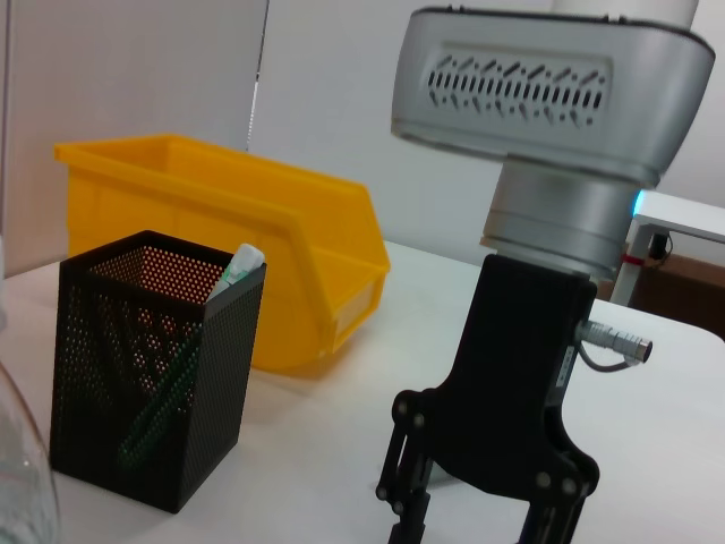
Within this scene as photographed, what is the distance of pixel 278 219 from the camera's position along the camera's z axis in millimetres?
428

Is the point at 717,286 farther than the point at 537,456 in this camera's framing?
Yes

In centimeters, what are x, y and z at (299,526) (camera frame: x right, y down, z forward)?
(-2.7, 12.2, 33.8)

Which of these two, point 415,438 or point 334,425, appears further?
point 334,425

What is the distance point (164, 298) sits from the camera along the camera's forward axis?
29.9 cm

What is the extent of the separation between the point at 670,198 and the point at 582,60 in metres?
2.39

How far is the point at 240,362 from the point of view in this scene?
358 mm

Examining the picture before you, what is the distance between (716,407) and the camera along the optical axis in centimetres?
57.5

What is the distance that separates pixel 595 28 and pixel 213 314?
0.19m

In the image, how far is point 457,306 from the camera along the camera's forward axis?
0.68 meters

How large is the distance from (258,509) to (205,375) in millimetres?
78

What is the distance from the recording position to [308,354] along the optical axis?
45.7 centimetres

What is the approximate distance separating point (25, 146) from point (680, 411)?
54.9 centimetres

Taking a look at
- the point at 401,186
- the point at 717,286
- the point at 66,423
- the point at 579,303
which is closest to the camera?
the point at 579,303

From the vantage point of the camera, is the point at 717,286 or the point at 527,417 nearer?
the point at 527,417

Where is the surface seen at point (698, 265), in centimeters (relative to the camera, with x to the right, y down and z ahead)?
(124.9, -3.4, 253.7)

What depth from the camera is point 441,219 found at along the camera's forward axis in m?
0.86

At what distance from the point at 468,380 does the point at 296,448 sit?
0.583ft

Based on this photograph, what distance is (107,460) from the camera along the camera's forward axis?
33.0 centimetres

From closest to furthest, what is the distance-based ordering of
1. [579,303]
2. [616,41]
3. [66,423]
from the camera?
[616,41], [579,303], [66,423]

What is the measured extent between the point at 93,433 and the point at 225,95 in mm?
562

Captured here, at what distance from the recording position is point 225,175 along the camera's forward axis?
22.54 inches

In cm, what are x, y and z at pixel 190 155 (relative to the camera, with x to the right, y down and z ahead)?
(-13.7, -10.0, 57.9)
